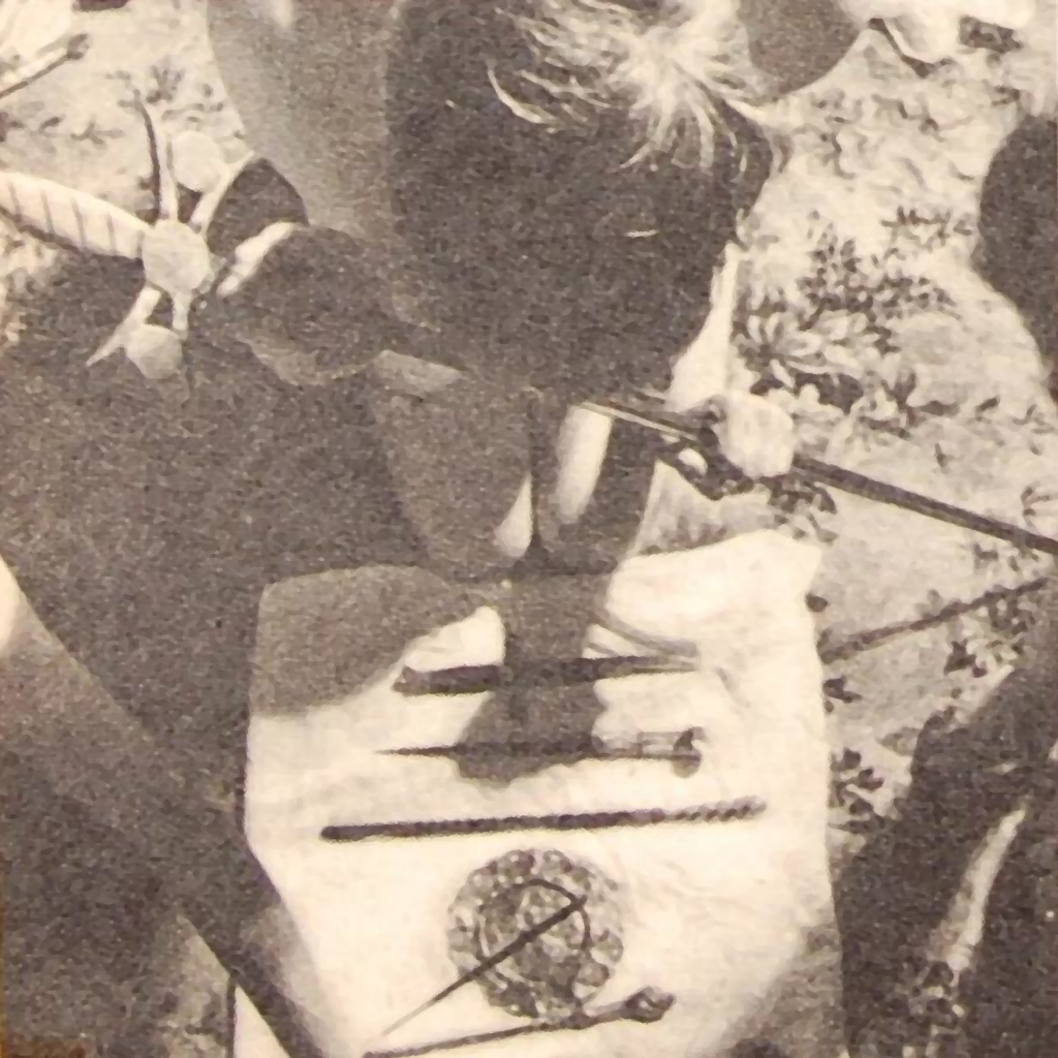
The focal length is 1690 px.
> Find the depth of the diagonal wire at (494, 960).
About 132.5 cm from the camera.
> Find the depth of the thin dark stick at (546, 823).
About 133.1 cm from the camera.
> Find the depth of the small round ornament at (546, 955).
About 132.7 cm from the camera.
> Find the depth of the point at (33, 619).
About 132.3 cm from the camera.
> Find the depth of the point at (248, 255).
About 133.2 cm from the camera.
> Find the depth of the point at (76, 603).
About 132.3 cm from the camera.
